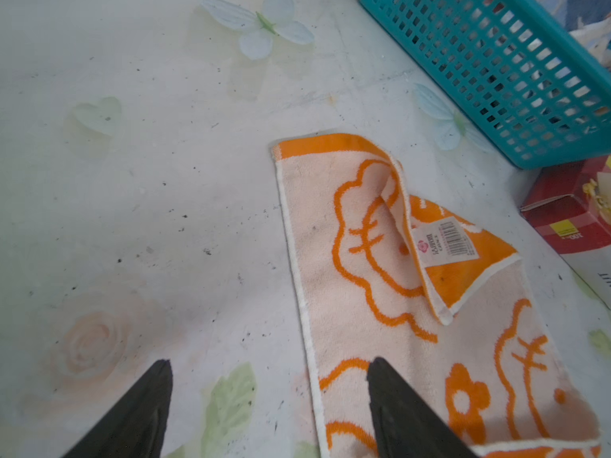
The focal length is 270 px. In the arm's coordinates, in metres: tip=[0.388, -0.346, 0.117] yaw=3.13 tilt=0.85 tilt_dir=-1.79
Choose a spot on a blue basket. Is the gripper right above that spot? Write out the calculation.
Blue basket: at (538, 94)
Going straight down, the gripper lands at: (235, 356)
Offset right in the image ≈ 0.262 m
Offset up in the image ≈ 0.203 m
Image right, in the arm's axes = (cos(yaw), sin(yaw)) = (cos(3.13), sin(3.13)) = (-1.000, 0.012)
Image up, in the arm's axes = (-sin(yaw), cos(yaw)) = (-0.012, -1.000)
Move = offset right · image right + offset up · image up = 0.262 · (-1.000, 0.012) + 0.203 · (-0.012, -1.000) = (-0.264, -0.200) m
New position = tip + move = (0.388, -0.346) + (-0.264, -0.200) = (0.124, -0.546) m
Distance to move = √((-0.264)² + (-0.200)²) = 0.331 m
Lined up (within 0.02 m)? 0.331 ≥ 0.02, so no
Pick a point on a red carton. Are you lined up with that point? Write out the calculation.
Red carton: at (578, 219)
Going straight down, the gripper lands at: (235, 356)
Offset right in the image ≈ 0.317 m
Offset up in the image ≈ 0.106 m
Image right, in the arm's axes = (cos(yaw), sin(yaw)) = (cos(3.13), sin(3.13)) = (-1.000, 0.012)
Image up, in the arm's axes = (-sin(yaw), cos(yaw)) = (-0.012, -1.000)
Move = offset right · image right + offset up · image up = 0.317 · (-1.000, 0.012) + 0.106 · (-0.012, -1.000) = (-0.318, -0.102) m
New position = tip + move = (0.388, -0.346) + (-0.318, -0.102) = (0.070, -0.448) m
Distance to move = √((-0.318)² + (-0.102)²) = 0.334 m
Lined up (within 0.02 m)? 0.334 ≥ 0.02, so no
